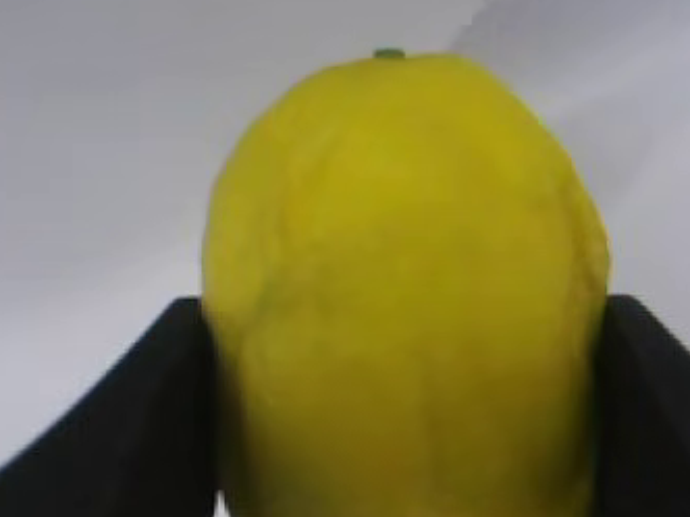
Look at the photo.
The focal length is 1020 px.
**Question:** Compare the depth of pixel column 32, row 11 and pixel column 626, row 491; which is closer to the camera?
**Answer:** pixel column 626, row 491

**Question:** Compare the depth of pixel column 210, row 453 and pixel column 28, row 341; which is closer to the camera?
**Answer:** pixel column 210, row 453

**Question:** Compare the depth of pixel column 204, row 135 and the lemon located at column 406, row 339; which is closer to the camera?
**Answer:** lemon located at column 406, row 339

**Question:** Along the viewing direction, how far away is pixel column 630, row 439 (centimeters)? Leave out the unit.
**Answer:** 9.9

